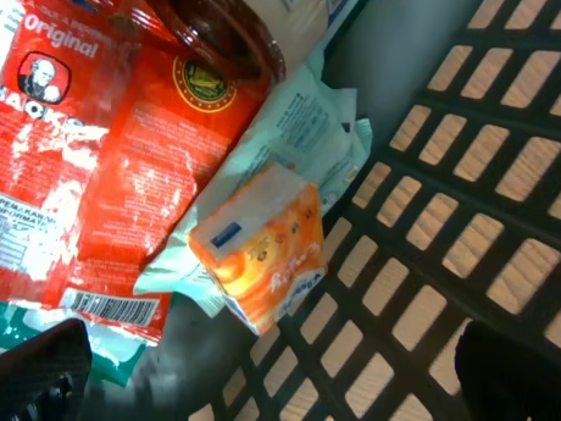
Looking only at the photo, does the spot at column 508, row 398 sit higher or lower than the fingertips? lower
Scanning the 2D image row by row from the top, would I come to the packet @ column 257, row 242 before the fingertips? yes
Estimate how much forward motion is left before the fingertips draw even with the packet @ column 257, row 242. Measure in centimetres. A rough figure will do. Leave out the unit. 5
